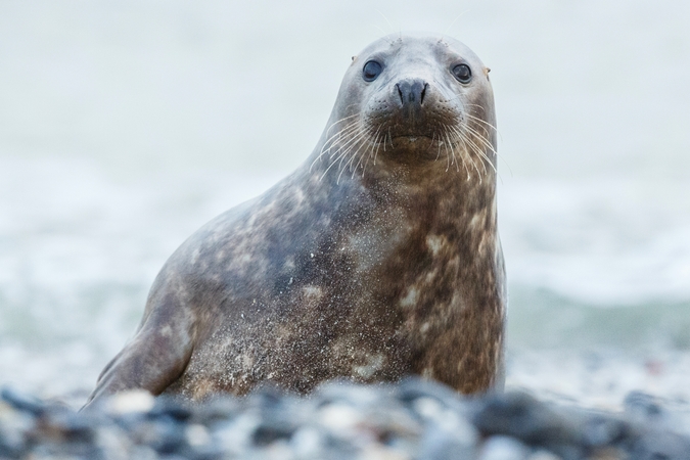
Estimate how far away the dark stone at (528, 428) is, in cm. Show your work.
Edges: (477, 413), (583, 441)
True span ~ 13.2 cm
Apparent span = sqrt((583 - 477)**2 + (441 - 413)**2) = 110 px
Focal length ~ 9580 px
Depth = focal length * true span / apparent span = 9580 * 13.2 / 110 = 1149.6 cm
